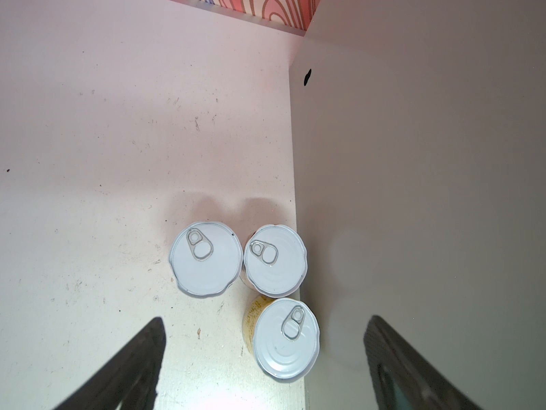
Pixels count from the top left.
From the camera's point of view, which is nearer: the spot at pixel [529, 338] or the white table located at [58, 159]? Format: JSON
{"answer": "spot at pixel [529, 338]"}
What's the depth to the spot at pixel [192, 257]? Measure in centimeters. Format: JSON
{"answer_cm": 23.2}
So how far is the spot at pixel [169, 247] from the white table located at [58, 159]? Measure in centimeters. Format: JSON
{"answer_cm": 16.6}
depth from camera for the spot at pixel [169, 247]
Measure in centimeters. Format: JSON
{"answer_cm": 28.2}
